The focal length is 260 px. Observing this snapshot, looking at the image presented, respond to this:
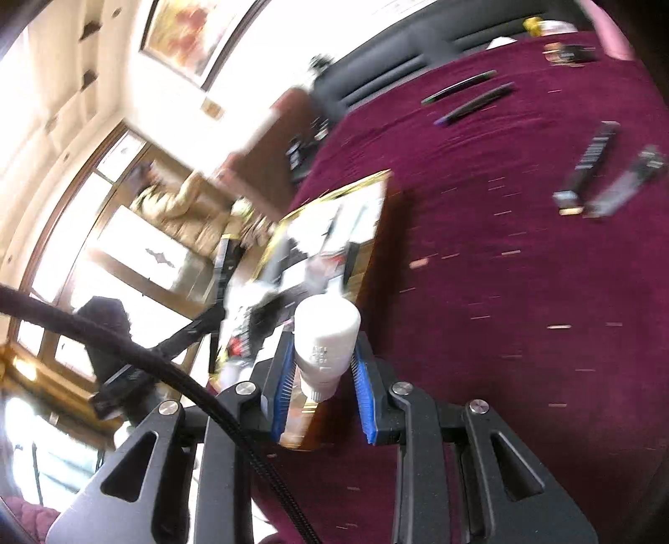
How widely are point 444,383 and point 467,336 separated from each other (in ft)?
0.12

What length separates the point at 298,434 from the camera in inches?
6.47

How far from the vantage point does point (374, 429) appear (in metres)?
0.06

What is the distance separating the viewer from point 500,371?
0.404 feet

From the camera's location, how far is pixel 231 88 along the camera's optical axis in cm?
161.1

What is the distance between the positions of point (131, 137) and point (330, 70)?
2.71 m

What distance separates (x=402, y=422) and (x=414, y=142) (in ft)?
1.16

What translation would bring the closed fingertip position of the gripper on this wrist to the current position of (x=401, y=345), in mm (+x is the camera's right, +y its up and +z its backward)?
(60, -18, -60)

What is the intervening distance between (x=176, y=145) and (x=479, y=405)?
3301mm

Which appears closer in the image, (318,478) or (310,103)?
(318,478)

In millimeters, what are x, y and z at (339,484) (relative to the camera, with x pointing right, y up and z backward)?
(14, -164, -153)

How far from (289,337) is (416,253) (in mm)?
159

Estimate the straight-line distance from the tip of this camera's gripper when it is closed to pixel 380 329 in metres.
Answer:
0.10

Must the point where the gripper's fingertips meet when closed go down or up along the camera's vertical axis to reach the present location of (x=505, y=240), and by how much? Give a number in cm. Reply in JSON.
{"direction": "up", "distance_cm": 6.3}

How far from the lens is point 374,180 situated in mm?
267

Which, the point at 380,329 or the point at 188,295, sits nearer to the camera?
the point at 380,329

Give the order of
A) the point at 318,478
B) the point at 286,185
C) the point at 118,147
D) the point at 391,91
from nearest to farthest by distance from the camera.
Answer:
the point at 318,478, the point at 391,91, the point at 286,185, the point at 118,147

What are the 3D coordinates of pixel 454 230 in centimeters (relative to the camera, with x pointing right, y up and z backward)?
(11.6, 3.9, -20.3)

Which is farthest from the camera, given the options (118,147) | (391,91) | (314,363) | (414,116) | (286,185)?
(118,147)

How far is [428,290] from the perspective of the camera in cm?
19.6

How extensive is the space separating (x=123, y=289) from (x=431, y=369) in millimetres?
3151

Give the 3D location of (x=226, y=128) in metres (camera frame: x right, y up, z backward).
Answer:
(-0.917, 1.406, -2.059)

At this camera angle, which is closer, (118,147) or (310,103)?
(310,103)

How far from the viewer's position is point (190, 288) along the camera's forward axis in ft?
9.08

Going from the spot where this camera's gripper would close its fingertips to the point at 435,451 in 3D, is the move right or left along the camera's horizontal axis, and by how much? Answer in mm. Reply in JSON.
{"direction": "right", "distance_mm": 27}

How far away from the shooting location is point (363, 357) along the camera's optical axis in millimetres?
95

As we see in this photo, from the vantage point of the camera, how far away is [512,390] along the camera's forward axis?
111 mm
